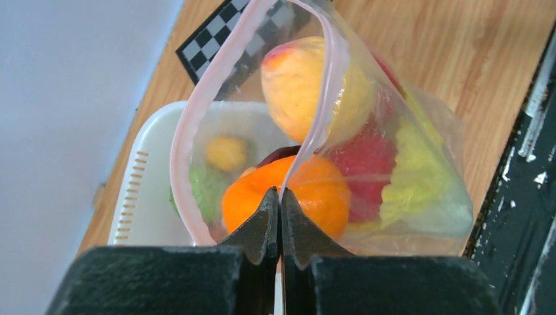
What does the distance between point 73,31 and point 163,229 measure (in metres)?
0.421

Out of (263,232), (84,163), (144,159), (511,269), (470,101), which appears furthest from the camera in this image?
(84,163)

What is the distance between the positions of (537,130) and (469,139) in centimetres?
7.5

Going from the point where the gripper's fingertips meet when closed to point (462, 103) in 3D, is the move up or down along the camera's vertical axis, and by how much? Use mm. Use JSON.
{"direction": "up", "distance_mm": 98}

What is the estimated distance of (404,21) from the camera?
1.483ft

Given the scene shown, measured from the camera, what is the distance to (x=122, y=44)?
62.3cm

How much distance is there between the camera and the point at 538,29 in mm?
376

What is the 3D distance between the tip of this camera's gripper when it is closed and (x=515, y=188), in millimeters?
359

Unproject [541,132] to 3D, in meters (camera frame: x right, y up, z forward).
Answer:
(0.326, 0.035, 0.354)

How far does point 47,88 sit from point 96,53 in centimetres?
11.6

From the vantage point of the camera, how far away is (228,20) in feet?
1.835

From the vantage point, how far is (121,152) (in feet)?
2.221

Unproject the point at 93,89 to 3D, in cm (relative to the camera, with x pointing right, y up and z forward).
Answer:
(-40.7, 15.2, 60.3)

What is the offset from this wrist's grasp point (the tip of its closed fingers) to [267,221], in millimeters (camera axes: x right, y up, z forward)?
(-4, -4, -52)

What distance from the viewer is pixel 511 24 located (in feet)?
1.279

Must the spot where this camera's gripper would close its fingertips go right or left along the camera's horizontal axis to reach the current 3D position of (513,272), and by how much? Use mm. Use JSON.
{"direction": "right", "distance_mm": 280}

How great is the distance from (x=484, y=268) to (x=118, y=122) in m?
0.757

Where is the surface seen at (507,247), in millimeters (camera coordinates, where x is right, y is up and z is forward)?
(276, -108, 345)

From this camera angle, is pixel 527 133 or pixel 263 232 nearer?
pixel 263 232

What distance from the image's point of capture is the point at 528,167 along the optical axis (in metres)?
0.352

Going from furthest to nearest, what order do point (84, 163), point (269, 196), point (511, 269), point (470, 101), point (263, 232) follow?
point (84, 163) > point (470, 101) > point (511, 269) > point (269, 196) > point (263, 232)

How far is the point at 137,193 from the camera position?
0.436 metres

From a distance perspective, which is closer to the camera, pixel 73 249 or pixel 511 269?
pixel 511 269

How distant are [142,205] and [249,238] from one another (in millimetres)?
422

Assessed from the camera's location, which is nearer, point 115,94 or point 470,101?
point 470,101

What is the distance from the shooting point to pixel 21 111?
514mm

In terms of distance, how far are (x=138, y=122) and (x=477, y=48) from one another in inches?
26.91
